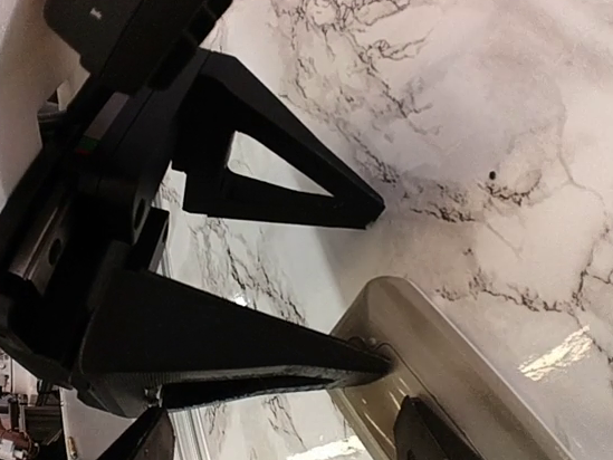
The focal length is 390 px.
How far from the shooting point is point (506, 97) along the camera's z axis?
11.4cm

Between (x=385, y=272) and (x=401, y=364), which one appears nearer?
(x=401, y=364)

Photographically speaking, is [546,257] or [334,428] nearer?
[546,257]

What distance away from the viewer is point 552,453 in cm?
7.6

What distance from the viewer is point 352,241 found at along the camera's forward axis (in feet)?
0.51

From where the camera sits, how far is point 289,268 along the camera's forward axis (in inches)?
7.01

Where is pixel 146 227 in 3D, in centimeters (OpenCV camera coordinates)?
(-5.4, -0.1, 12.3)

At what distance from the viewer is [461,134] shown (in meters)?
0.12

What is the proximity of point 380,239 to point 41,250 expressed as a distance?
0.373 feet

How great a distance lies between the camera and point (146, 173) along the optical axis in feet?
0.29

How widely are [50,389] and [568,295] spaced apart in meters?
0.95

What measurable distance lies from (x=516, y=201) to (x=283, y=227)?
110 mm

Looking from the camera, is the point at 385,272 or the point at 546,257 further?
the point at 385,272

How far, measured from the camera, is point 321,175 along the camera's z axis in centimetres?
12.7

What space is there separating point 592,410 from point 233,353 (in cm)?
9.9

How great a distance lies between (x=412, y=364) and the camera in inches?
4.03

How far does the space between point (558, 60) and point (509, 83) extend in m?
0.02

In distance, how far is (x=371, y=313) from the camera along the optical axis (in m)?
0.12

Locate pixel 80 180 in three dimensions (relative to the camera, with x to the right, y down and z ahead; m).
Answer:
(-0.052, -0.012, 0.078)

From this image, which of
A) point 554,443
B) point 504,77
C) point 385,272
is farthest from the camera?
point 385,272

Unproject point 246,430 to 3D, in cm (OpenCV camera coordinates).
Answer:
(-3.0, 10.5, 18.1)

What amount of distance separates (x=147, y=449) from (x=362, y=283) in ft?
0.33

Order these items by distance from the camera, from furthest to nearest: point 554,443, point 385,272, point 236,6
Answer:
point 236,6 > point 385,272 > point 554,443
